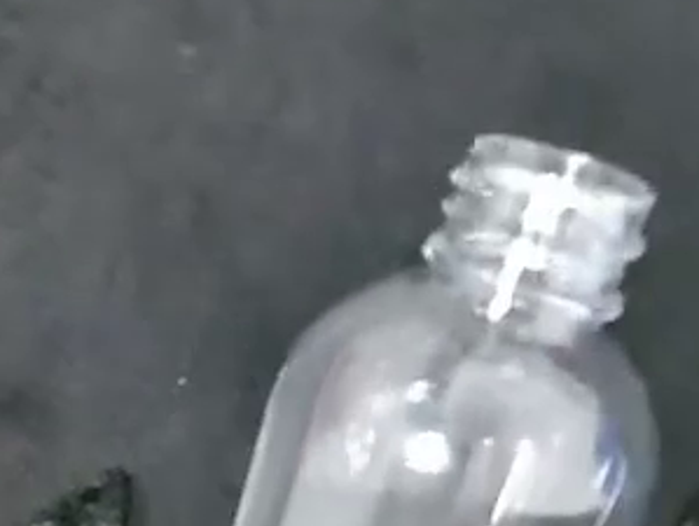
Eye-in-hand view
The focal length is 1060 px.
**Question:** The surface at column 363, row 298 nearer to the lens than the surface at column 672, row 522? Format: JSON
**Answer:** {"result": true}

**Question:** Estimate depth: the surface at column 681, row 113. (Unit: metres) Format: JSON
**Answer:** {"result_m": 0.127}

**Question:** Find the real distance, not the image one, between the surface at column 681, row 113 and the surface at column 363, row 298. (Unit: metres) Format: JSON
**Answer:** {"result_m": 0.041}

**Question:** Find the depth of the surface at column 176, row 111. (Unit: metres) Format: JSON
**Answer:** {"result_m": 0.121}

